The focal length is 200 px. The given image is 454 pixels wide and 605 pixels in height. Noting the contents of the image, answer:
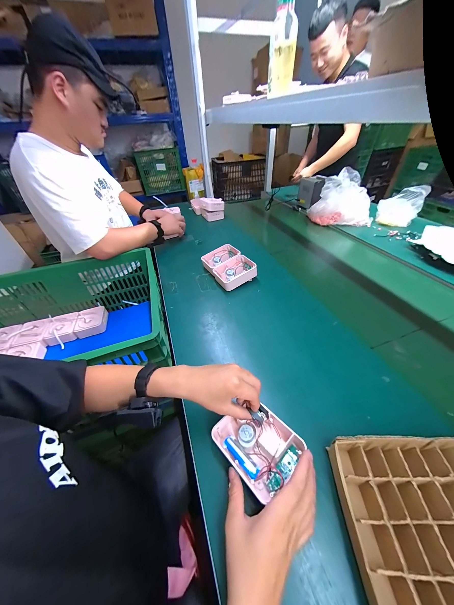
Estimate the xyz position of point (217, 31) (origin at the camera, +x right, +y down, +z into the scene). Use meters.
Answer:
(-0.045, -1.352, 1.005)

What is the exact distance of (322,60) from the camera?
43.23 inches

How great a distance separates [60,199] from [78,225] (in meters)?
0.084

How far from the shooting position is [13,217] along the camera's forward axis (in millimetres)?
1855

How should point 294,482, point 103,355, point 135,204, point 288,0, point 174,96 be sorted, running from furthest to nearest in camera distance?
1. point 174,96
2. point 135,204
3. point 288,0
4. point 103,355
5. point 294,482

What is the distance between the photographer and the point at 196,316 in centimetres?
61.1

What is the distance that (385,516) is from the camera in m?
0.248

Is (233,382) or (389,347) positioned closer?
(233,382)

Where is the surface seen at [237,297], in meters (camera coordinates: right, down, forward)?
(0.032, -0.015, 0.640)

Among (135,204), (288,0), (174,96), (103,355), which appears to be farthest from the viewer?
(174,96)

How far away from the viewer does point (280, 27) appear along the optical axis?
0.541 metres

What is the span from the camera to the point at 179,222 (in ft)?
3.032

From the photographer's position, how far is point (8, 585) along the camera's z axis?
0.134 metres

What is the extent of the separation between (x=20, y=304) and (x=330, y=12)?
197.4 cm

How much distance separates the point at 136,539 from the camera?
24.5 centimetres

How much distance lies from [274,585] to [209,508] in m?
0.111

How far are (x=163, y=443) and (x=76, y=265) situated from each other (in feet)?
2.153

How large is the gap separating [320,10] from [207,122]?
2.517ft

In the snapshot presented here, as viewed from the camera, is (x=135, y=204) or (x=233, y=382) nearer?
(x=233, y=382)

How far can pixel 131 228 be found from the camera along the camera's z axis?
77.4cm

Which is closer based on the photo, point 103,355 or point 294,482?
point 294,482

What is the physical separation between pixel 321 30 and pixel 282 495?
1889 mm

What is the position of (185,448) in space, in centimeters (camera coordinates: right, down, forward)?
(-10.2, 36.0, 49.8)
